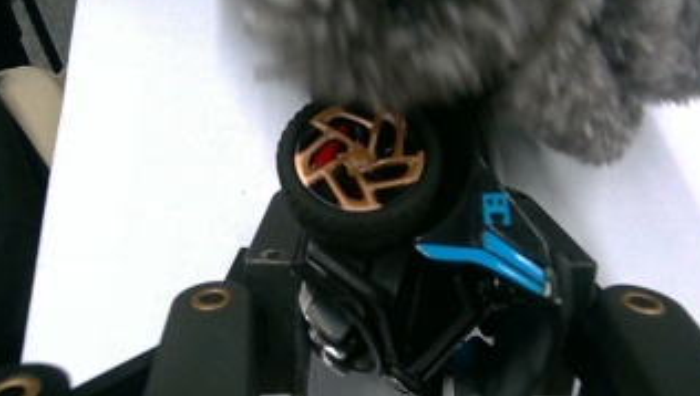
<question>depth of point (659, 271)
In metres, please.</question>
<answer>Approximately 0.13 metres.</answer>
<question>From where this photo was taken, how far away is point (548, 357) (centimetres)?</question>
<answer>Approximately 7 centimetres.</answer>
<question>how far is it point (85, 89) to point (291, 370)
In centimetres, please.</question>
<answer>Approximately 12 centimetres.</answer>
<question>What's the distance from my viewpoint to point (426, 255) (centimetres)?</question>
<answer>Approximately 7 centimetres.</answer>
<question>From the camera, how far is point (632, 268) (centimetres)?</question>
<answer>Approximately 13 centimetres.</answer>
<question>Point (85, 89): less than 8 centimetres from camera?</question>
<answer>No.</answer>
